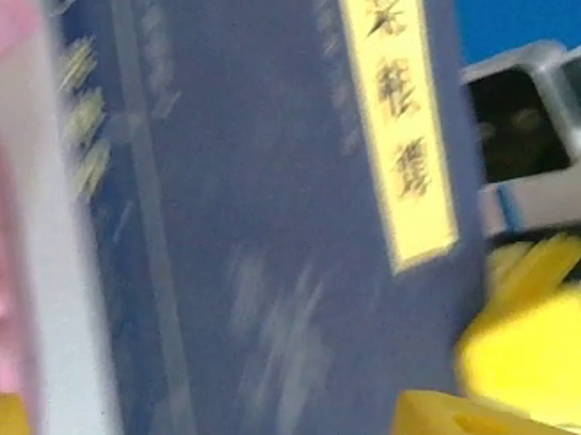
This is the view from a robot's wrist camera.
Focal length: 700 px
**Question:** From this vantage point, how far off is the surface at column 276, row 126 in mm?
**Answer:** 150 millimetres

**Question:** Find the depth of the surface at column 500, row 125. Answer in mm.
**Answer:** 255 millimetres

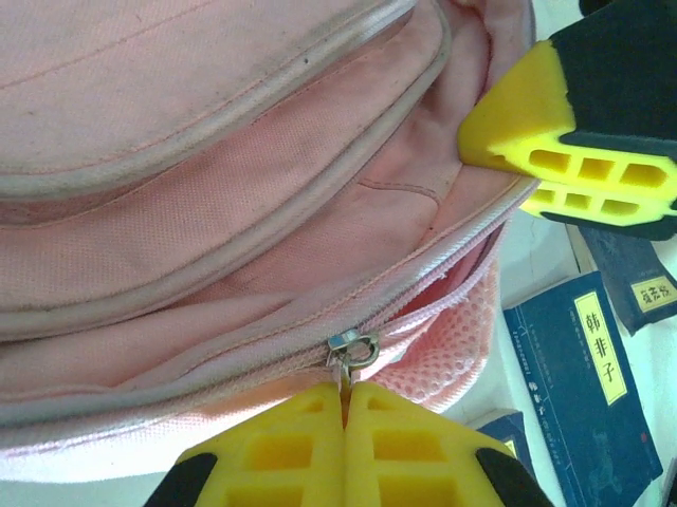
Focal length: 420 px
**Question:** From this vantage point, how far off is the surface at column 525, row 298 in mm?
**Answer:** 322 millimetres

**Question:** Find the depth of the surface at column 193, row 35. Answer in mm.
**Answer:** 121 millimetres

